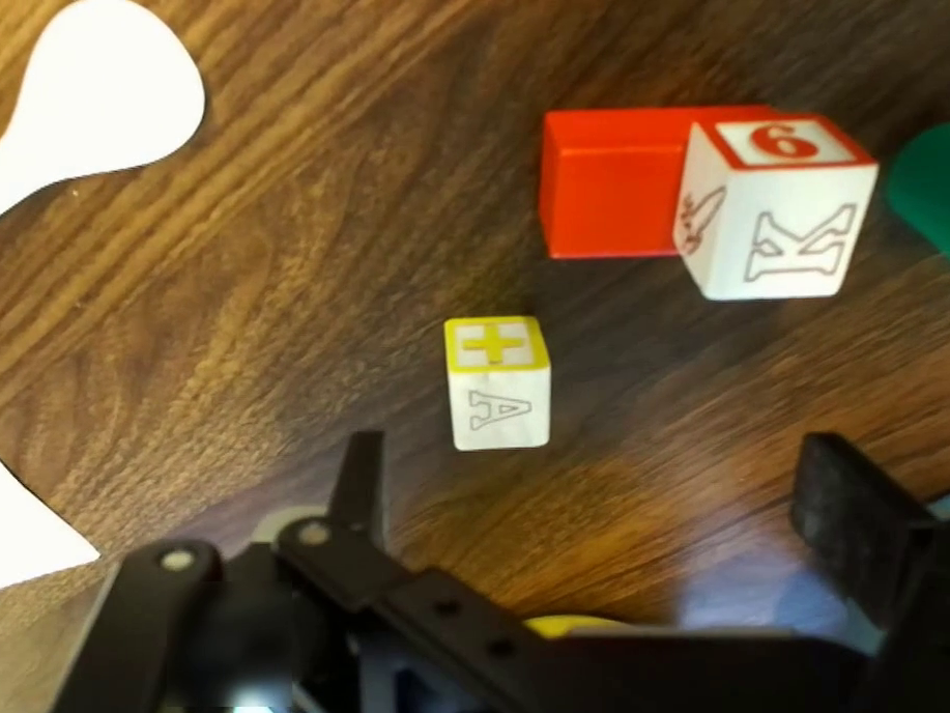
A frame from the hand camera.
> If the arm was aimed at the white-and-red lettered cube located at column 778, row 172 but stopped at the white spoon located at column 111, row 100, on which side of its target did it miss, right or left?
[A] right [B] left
B
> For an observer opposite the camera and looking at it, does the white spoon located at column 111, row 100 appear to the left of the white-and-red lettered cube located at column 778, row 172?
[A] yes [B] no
B
